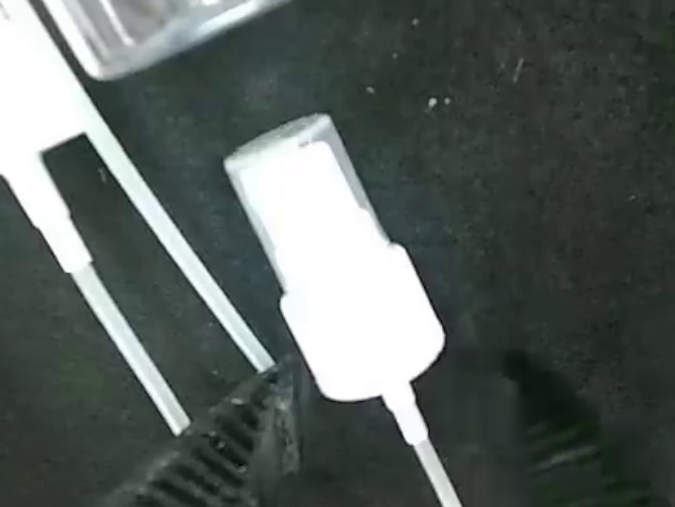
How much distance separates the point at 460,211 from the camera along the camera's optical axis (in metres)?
0.119

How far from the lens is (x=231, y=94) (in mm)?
112

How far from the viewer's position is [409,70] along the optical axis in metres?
0.109

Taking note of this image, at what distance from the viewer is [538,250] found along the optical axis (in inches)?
4.76

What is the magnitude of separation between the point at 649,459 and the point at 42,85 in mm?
131

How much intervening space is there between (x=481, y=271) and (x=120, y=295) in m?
0.065

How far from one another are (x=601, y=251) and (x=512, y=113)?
0.030m

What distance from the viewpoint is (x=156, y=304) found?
129mm

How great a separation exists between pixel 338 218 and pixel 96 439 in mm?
73

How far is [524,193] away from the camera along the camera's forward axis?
0.383ft

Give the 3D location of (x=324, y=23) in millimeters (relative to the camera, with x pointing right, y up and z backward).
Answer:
(-2, 34, -107)

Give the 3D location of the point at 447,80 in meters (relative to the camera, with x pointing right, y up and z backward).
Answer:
(0.017, 0.027, -0.110)

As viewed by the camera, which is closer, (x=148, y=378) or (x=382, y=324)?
(x=382, y=324)

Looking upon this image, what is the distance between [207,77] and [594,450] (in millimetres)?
80

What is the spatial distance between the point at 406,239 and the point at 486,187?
0.64 inches

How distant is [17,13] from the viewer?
10.2 cm

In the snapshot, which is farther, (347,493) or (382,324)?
(347,493)

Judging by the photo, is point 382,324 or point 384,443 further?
point 384,443

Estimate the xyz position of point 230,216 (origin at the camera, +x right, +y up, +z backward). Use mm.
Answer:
(-18, 6, -120)

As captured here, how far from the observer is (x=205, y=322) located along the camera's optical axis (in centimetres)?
13.0

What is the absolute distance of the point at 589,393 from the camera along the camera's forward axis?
0.134 m
